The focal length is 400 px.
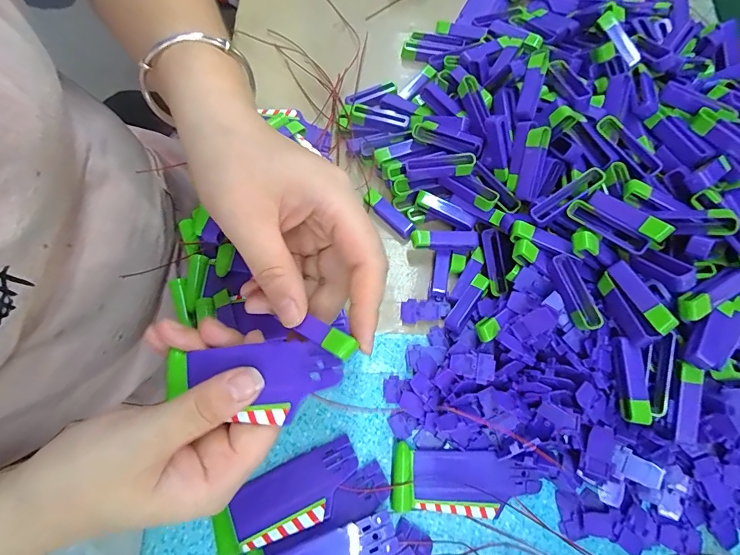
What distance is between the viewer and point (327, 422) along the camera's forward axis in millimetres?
262

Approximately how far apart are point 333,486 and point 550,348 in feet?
0.503

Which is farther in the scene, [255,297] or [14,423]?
[14,423]

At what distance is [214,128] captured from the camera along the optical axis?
190mm

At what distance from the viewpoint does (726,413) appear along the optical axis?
220 mm

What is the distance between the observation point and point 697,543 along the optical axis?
0.237 meters

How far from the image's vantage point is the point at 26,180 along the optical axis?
7.86 inches

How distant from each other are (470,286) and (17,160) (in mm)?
259

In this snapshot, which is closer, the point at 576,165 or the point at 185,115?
the point at 185,115

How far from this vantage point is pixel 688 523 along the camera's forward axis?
0.238 metres

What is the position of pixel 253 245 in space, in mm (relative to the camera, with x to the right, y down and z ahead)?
(-53, -15, 185)

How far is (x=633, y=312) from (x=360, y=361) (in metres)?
0.164

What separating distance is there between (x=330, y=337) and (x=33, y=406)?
221 mm

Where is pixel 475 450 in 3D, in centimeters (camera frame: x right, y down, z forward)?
(6.5, 10.6, 24.8)

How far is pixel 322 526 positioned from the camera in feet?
0.757

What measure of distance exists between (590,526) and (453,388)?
0.110 metres

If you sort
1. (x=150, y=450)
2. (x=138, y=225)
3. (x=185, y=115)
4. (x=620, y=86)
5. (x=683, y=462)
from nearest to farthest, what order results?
1. (x=150, y=450)
2. (x=185, y=115)
3. (x=683, y=462)
4. (x=620, y=86)
5. (x=138, y=225)

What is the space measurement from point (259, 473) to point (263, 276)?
0.137m

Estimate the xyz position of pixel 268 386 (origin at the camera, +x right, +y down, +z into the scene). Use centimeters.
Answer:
(-4.8, 5.2, 19.2)

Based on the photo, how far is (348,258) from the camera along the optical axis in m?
0.185

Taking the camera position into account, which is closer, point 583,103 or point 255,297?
point 255,297

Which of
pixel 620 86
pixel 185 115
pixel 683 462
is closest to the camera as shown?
pixel 185 115

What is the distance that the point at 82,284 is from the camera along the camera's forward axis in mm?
266
